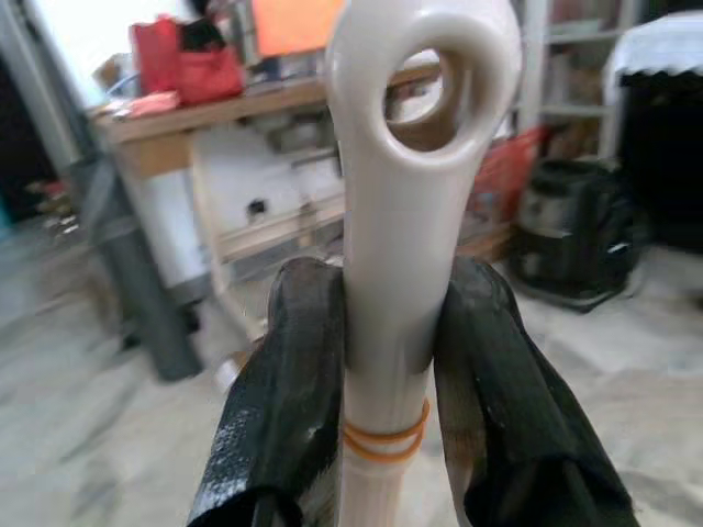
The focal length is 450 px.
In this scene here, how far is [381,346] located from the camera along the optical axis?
0.285 feet

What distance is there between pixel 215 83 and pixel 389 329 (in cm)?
105.0

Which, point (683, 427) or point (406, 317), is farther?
point (683, 427)

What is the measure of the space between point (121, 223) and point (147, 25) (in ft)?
1.393

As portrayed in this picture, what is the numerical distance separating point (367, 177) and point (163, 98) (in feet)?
3.321

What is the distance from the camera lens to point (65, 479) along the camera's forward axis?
93.7cm

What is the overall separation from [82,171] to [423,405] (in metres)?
1.039

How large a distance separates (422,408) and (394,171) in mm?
63

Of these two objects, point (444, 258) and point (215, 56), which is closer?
point (444, 258)

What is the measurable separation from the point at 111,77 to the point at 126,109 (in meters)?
0.245

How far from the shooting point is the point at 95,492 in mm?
904

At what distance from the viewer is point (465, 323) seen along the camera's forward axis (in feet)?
0.249

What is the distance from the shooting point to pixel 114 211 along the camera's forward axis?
96.3 cm

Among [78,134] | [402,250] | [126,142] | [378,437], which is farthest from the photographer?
[78,134]

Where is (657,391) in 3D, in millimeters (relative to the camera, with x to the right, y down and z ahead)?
(647, 277, 958)

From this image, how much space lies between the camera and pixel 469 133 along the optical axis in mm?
65

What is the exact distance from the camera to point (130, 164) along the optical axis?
909 millimetres

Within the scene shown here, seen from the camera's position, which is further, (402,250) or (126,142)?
(126,142)

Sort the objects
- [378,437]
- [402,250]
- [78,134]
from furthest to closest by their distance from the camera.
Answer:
[78,134] > [378,437] > [402,250]

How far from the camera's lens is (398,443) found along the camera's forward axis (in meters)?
0.106

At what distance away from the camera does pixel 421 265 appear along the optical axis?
76 millimetres

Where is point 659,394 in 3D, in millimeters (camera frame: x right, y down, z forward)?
(646, 281, 949)

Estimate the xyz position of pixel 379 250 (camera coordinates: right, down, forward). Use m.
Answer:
(0.004, -0.002, 0.074)
